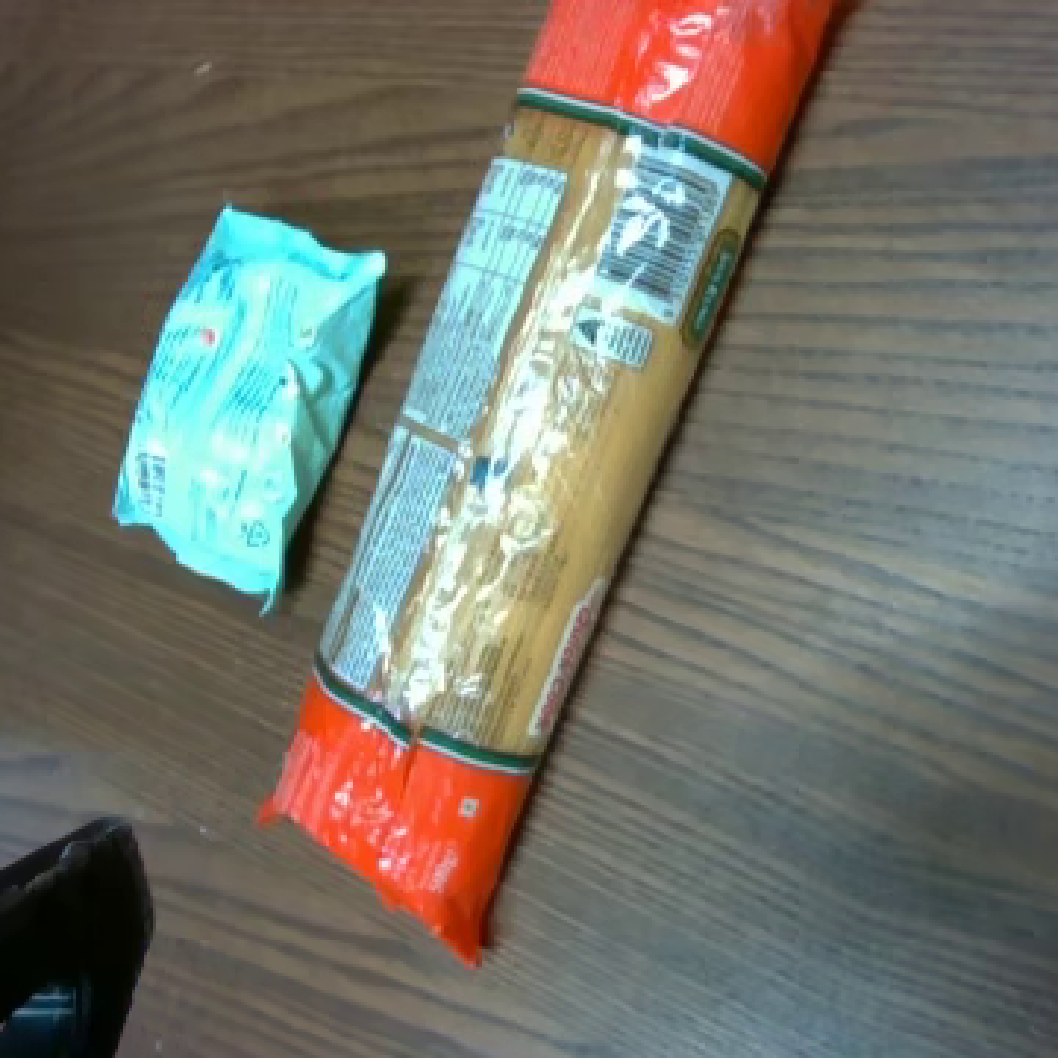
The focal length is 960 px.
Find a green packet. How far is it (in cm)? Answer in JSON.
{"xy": [248, 392], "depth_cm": 32.6}
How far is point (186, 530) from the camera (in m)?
0.340
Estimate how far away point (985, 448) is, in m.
0.252
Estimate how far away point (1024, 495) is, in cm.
24.7
